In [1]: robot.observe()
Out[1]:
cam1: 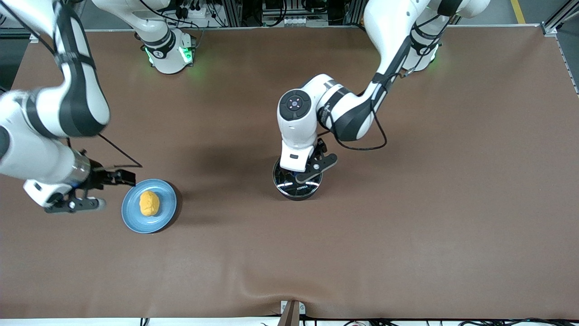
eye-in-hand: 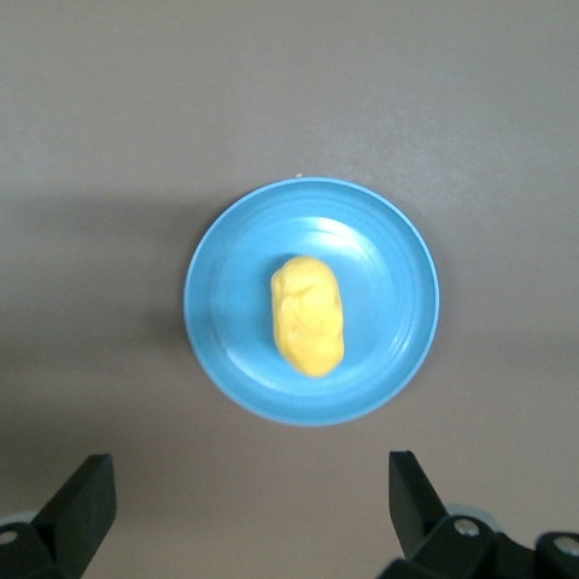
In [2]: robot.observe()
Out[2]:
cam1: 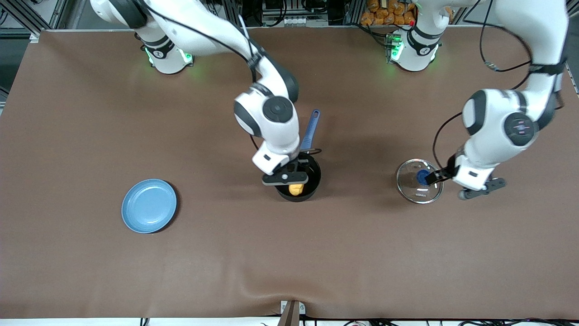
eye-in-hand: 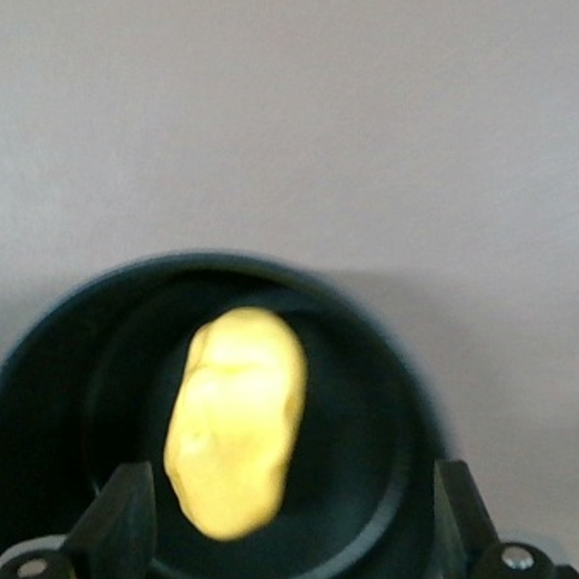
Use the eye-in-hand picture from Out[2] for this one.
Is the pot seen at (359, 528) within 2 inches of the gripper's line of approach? no
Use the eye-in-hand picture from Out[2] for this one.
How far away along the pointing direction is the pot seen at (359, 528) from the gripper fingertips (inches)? 5.1 inches
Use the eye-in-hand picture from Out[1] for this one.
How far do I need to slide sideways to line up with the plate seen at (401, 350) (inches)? right 4.2 inches
